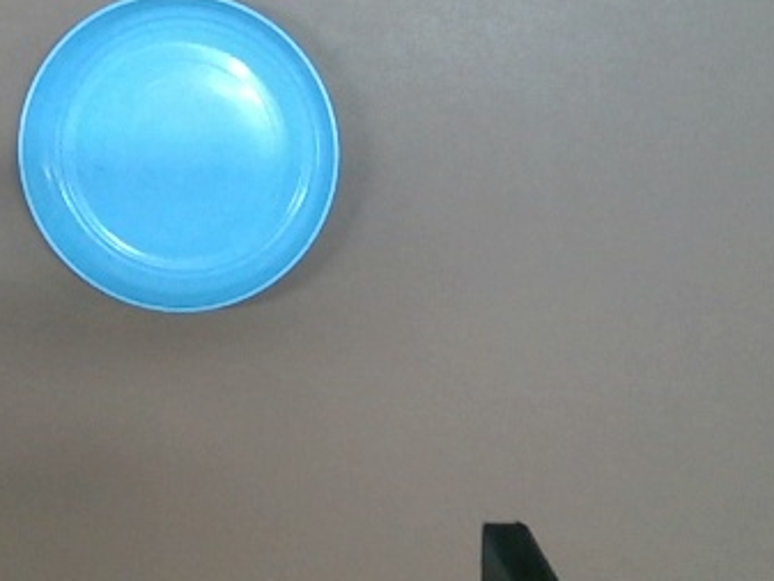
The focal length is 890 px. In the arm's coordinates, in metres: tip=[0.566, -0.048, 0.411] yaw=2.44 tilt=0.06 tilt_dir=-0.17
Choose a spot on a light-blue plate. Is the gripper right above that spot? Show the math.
Light-blue plate: at (177, 138)
Where the gripper would land: (289, 218)
Offset right in the image ≈ -0.070 m
Offset up in the image ≈ 0.050 m
Image right, in the arm's axes = (cos(yaw), sin(yaw)) = (cos(2.44), sin(2.44)) = (-0.764, 0.645)
Image up, in the arm's axes = (-sin(yaw), cos(yaw)) = (-0.645, -0.764)
Move = offset right × image right + offset up × image up = -0.070 × (-0.764, 0.645) + 0.050 × (-0.645, -0.764) = (0.021, -0.083) m
New position = tip + move = (0.566, -0.048) + (0.021, -0.083) = (0.587, -0.131) m
Length of the move = √(0.021² + (-0.083)²) = 0.086 m
Lined up (within 0.02 m)? 0.086 ≥ 0.02, so no
